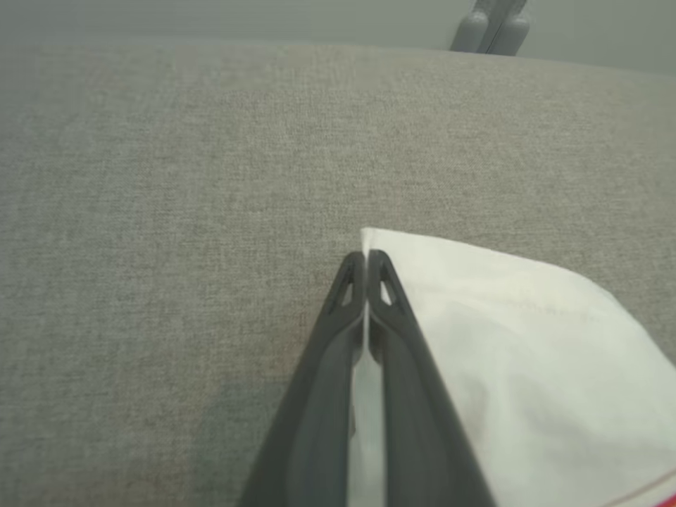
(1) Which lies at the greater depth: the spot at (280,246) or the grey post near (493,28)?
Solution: grey post near (493,28)
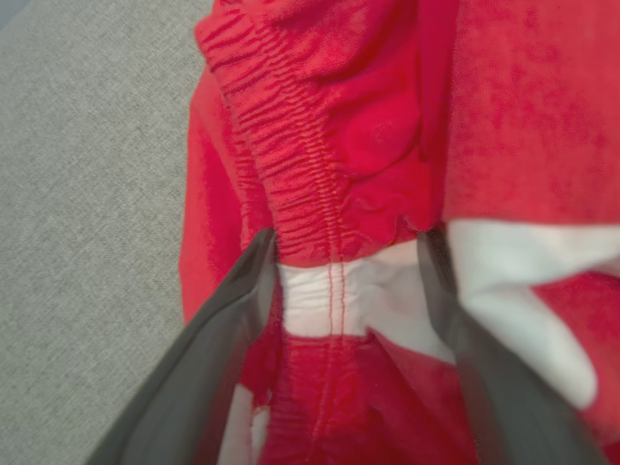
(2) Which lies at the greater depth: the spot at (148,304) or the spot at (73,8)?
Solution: spot at (73,8)
